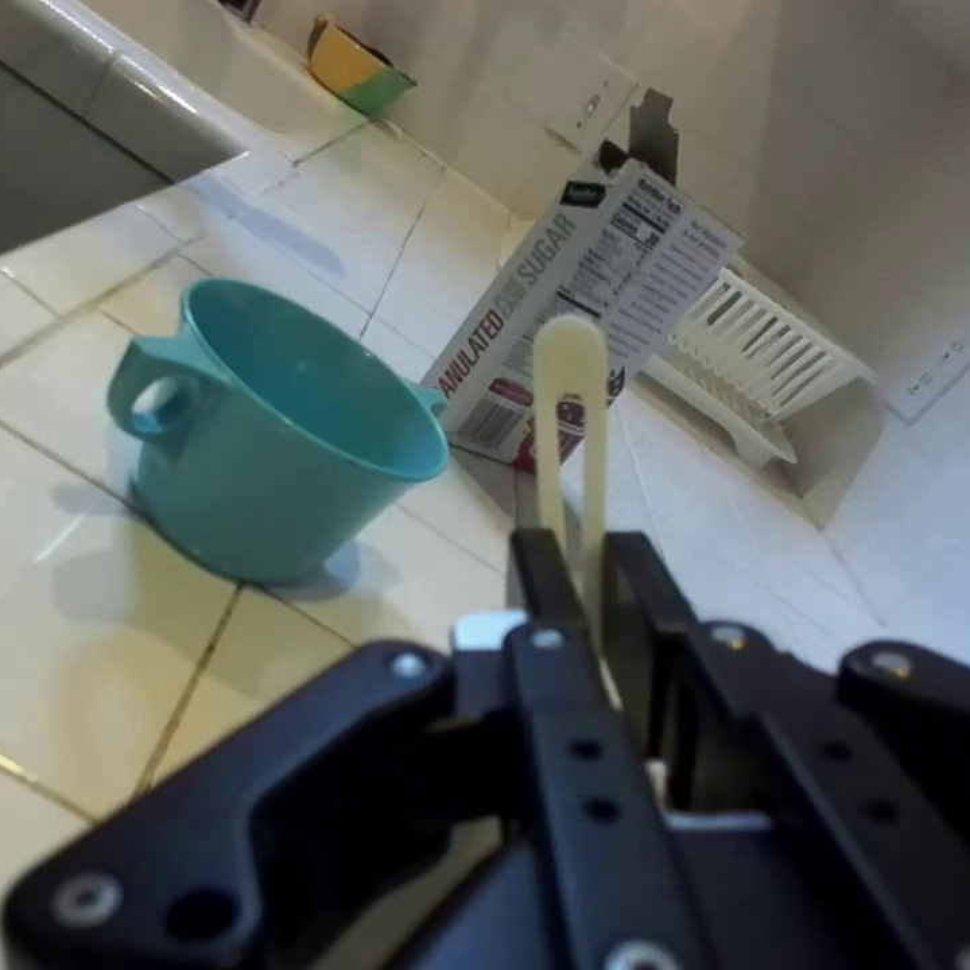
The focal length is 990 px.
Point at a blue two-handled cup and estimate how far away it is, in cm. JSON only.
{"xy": [280, 422], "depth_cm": 26.5}
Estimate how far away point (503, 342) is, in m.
0.492
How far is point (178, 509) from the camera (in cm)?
29.4
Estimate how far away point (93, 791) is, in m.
0.214
